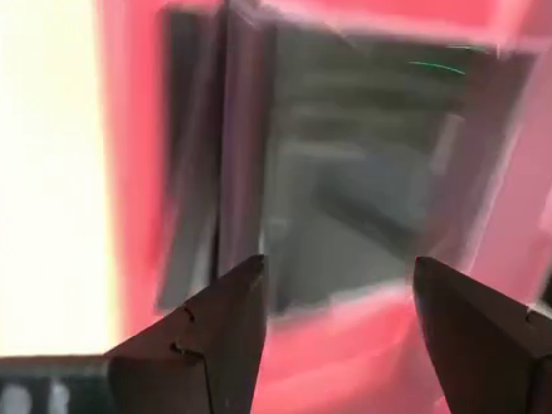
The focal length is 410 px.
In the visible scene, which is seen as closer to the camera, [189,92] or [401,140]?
[189,92]

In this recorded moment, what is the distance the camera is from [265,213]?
0.159 m

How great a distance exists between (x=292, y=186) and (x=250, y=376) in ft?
0.285

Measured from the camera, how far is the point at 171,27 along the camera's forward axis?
12.4 centimetres

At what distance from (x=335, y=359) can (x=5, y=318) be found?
17.4 cm

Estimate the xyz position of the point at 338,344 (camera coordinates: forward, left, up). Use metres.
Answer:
(0.248, -0.039, -0.084)

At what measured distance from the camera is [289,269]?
177mm

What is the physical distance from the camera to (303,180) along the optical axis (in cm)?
16.1

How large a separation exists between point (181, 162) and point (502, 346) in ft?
0.357

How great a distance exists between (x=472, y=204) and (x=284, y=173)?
0.109m

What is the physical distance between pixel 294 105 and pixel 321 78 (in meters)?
0.014

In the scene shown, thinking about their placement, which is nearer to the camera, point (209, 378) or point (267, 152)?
point (209, 378)

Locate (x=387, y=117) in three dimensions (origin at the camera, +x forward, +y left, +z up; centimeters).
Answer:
(16.5, -4.6, 3.7)

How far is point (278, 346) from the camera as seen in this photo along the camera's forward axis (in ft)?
0.743

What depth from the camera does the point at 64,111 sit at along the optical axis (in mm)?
137

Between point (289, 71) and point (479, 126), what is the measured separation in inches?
4.02

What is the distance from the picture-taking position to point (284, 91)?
0.462ft

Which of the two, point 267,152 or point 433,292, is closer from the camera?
point 433,292

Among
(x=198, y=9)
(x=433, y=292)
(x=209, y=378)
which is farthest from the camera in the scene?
(x=198, y=9)

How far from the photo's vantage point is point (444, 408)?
237 mm

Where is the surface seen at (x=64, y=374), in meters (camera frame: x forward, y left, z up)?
(0.036, 0.018, -0.014)

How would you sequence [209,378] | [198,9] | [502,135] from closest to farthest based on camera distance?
[209,378] < [198,9] < [502,135]

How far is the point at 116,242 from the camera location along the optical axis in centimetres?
16.5
